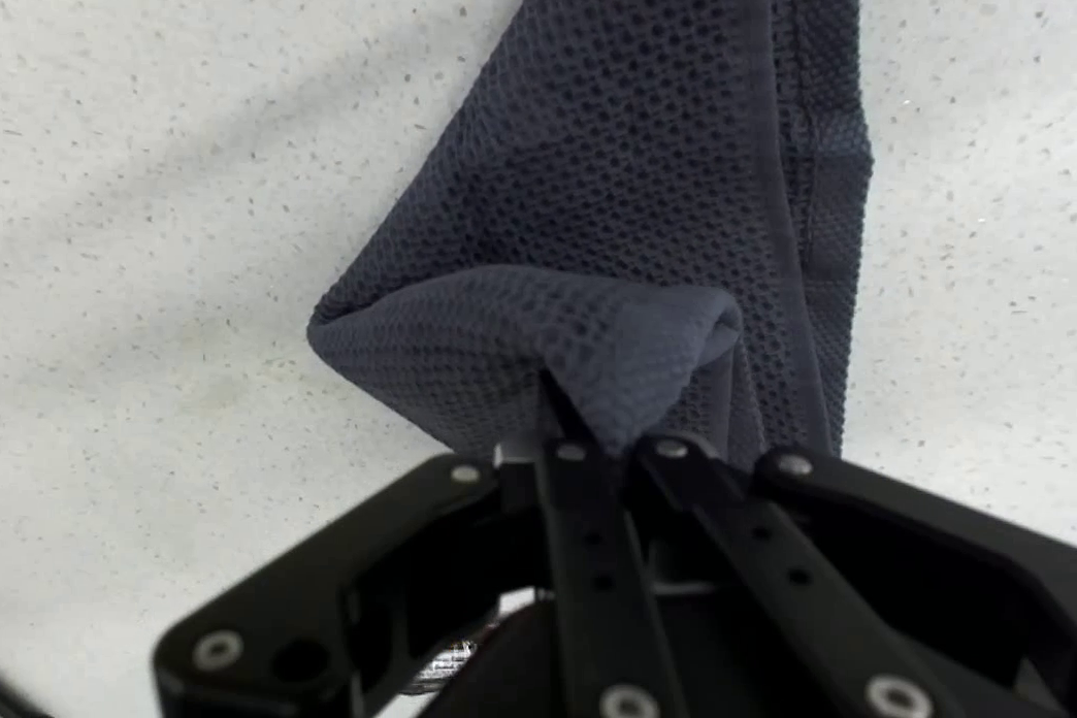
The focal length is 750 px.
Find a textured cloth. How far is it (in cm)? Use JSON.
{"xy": [615, 245], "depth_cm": 24.4}
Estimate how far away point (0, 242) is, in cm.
29.5
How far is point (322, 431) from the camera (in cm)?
33.2
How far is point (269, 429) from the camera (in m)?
0.335
